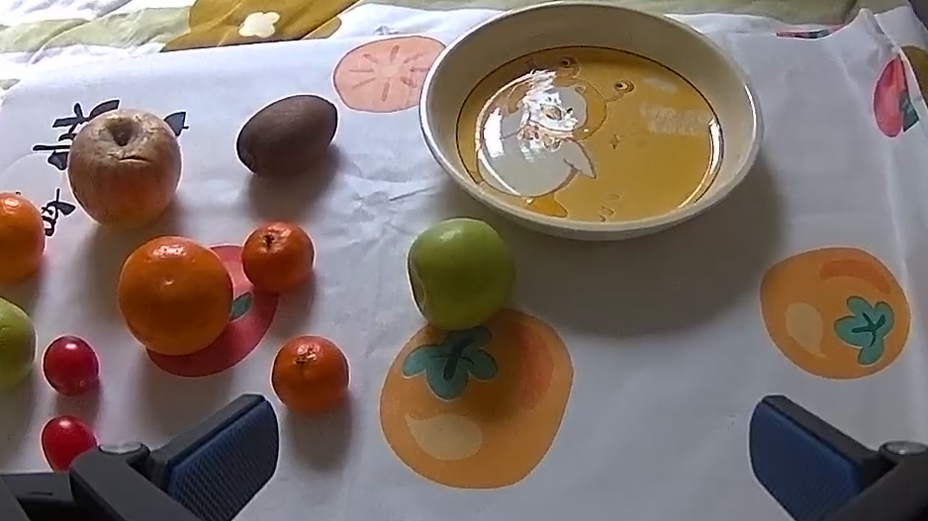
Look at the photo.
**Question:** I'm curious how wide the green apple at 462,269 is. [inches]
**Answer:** Roughly 2 in.

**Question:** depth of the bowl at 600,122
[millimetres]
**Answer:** Roughly 459 mm.

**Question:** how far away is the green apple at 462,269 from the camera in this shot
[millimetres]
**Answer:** Roughly 349 mm.

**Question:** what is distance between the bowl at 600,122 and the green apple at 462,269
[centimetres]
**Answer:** Roughly 16 cm.

